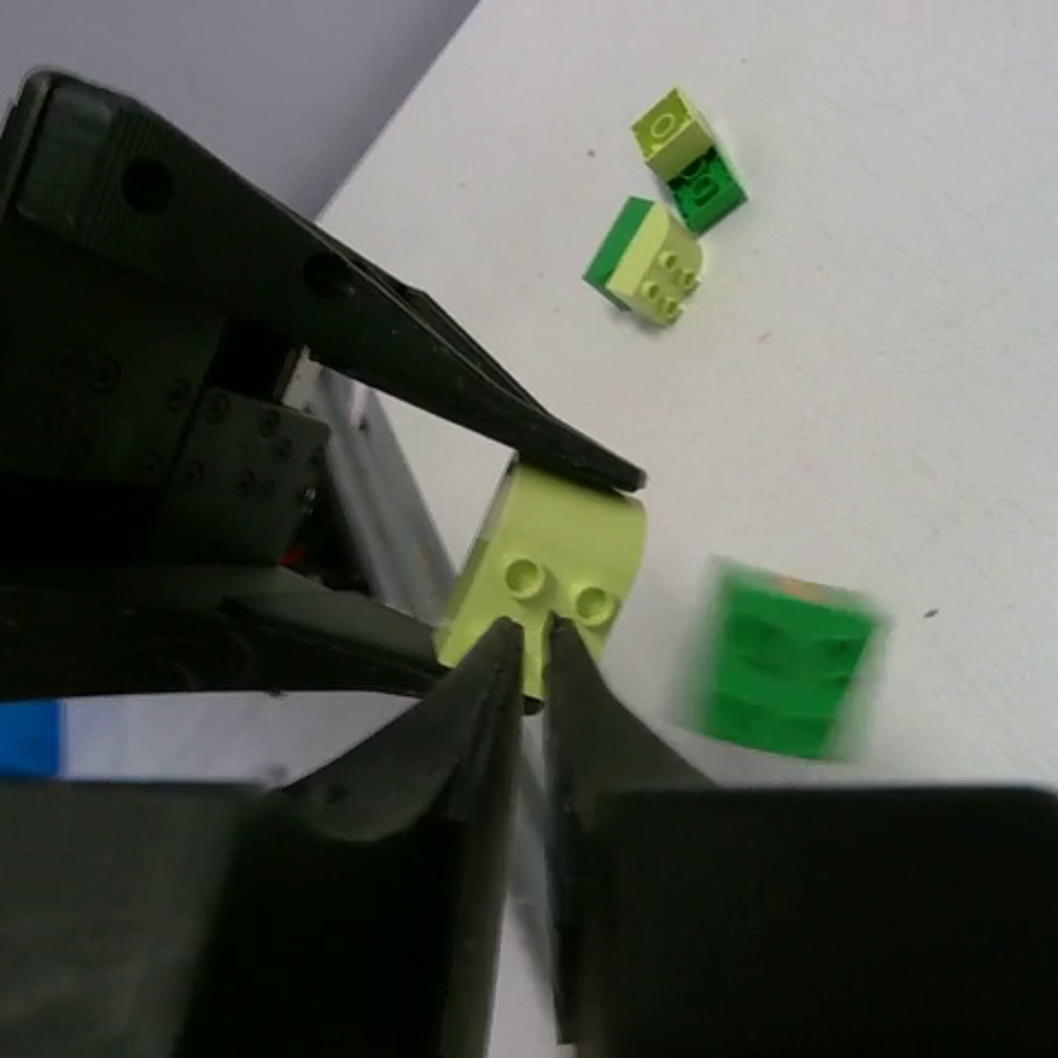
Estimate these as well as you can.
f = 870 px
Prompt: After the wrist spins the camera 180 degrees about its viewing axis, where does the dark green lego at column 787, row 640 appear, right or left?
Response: left

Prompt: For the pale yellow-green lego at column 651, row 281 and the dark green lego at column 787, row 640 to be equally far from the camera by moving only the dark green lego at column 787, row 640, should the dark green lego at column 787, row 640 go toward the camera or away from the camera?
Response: away from the camera

